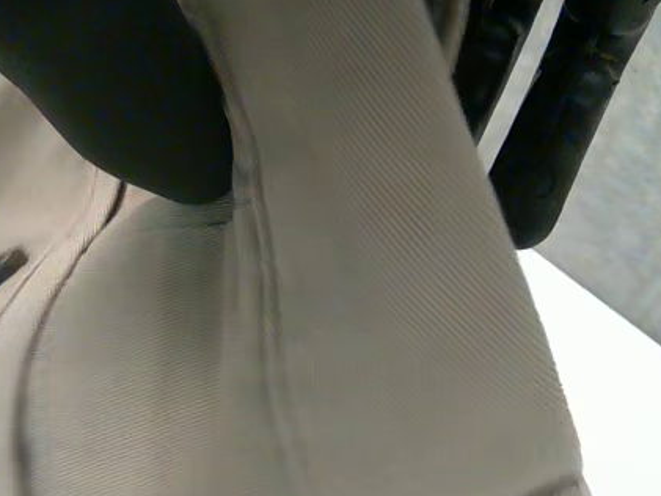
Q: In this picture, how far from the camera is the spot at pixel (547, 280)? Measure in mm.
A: around 623 mm
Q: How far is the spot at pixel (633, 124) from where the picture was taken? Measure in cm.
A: around 58.3 cm
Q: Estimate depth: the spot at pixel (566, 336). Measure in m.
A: around 0.553 m
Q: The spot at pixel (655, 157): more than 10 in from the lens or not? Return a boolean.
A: true
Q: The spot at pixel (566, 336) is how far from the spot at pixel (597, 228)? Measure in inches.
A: around 5.1 in
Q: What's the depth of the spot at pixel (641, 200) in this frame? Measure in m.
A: around 0.584 m
